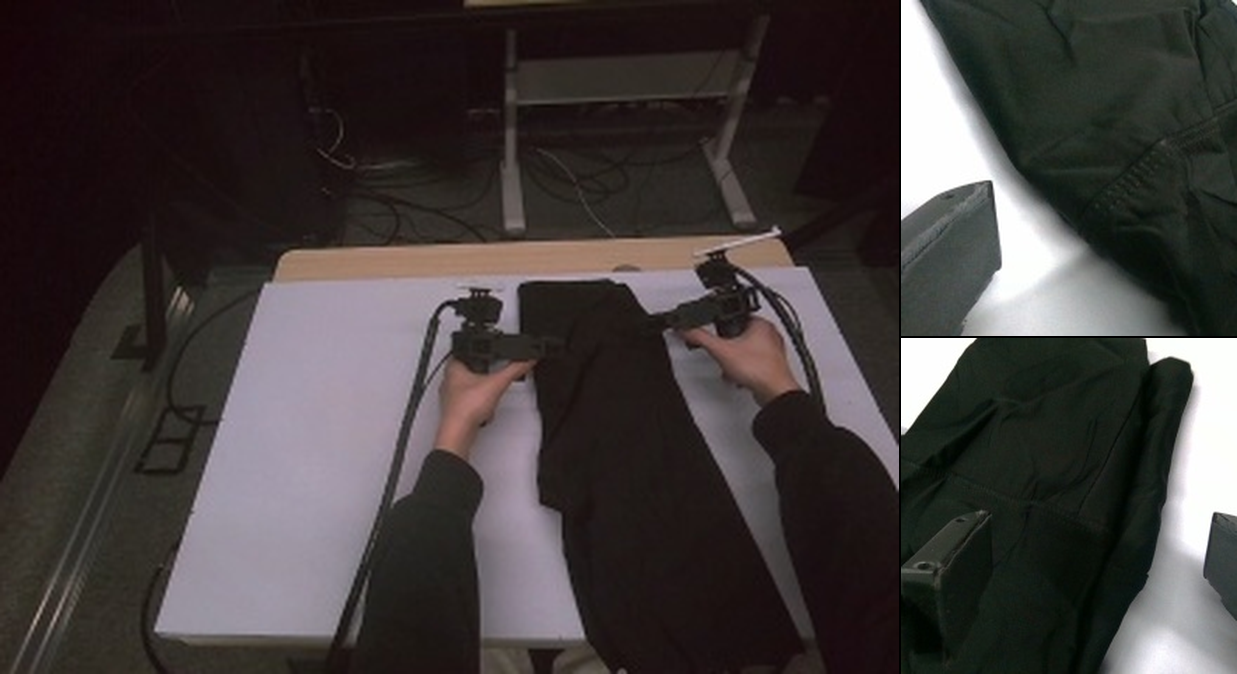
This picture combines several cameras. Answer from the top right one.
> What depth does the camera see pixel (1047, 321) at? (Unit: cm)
9.9 cm.
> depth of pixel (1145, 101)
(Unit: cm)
12.8 cm.
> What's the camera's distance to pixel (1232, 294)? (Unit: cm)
10.1 cm.
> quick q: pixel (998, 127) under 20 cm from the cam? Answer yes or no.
Yes.
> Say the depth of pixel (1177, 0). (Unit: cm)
16.3 cm.
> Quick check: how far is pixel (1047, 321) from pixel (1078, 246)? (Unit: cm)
2.2 cm.
